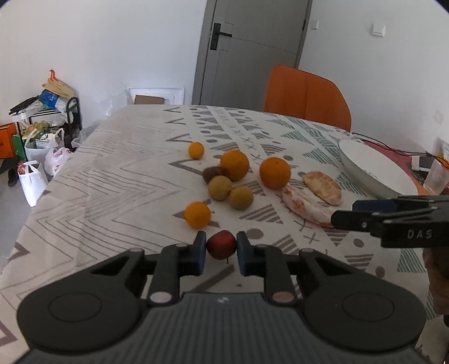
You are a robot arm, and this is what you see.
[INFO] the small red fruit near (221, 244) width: 1.9 centimeters
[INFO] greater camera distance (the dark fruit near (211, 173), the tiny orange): the tiny orange
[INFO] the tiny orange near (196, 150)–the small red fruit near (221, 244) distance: 17.9 centimeters
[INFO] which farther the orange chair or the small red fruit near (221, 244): the orange chair
